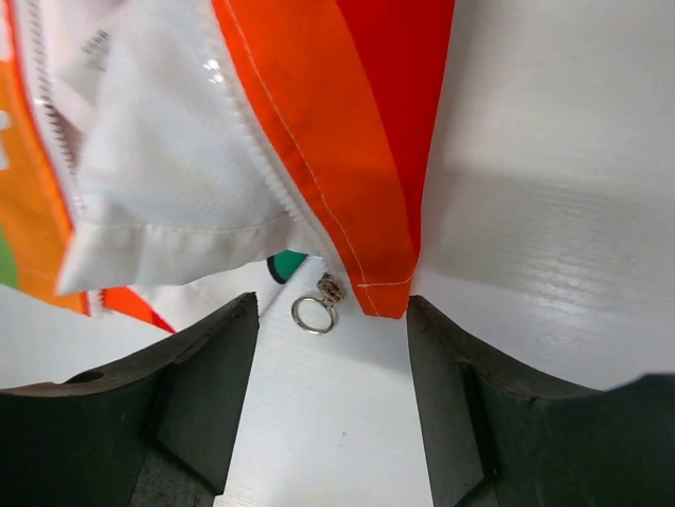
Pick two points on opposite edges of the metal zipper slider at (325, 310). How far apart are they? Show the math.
Actual span ≈ 1.8 cm
Endpoints: (309, 294), (337, 323)
Span in the image = √((337 - 309)² + (323 - 294)²) = 40 px
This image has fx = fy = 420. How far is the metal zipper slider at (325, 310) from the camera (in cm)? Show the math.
Depth = focal length × actual span / span in the image = 420 × 1.8 / 40 = 18.9 cm
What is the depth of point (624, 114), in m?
0.12
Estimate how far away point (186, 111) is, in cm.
11.2
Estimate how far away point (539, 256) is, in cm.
14.9
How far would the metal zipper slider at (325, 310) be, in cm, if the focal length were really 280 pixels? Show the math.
Depth = focal length × actual span / span in the image = 280 × 1.8 / 40 = 12.6 cm
